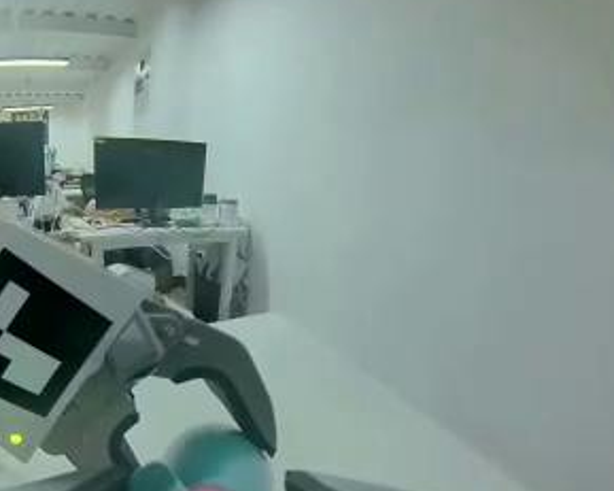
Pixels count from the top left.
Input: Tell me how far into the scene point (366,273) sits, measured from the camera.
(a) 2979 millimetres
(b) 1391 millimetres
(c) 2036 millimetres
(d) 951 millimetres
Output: (b) 1391 millimetres
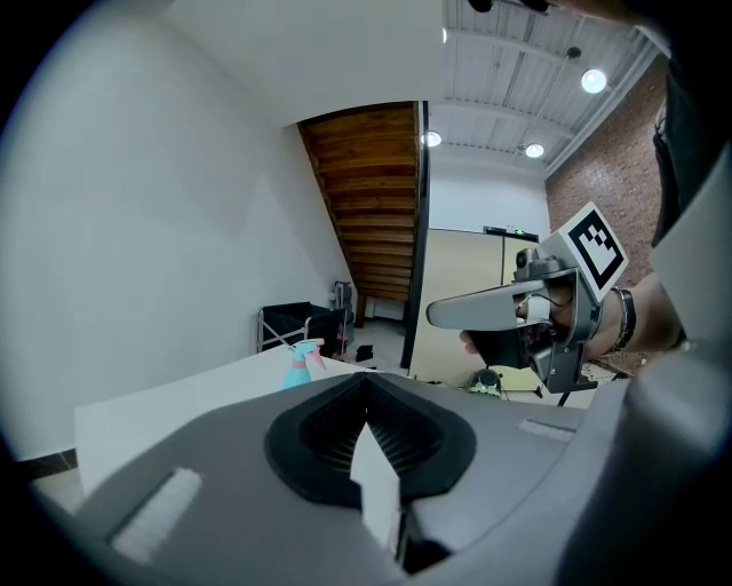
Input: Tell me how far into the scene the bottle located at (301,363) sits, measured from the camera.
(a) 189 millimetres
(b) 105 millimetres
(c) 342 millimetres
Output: (c) 342 millimetres
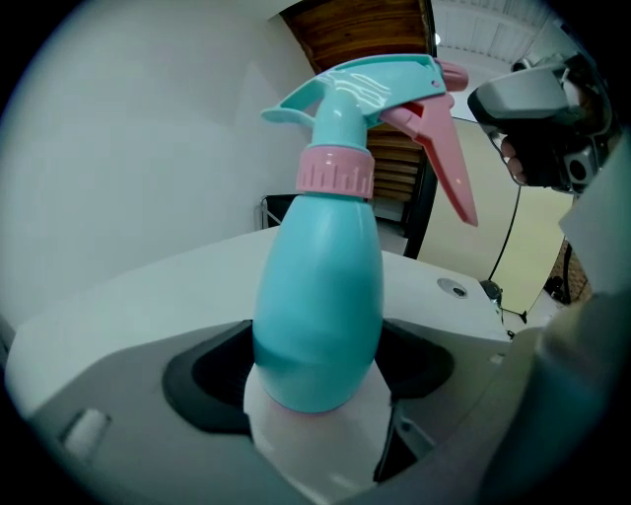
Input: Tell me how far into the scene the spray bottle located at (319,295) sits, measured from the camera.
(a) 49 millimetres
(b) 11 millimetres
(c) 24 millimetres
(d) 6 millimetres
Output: (a) 49 millimetres
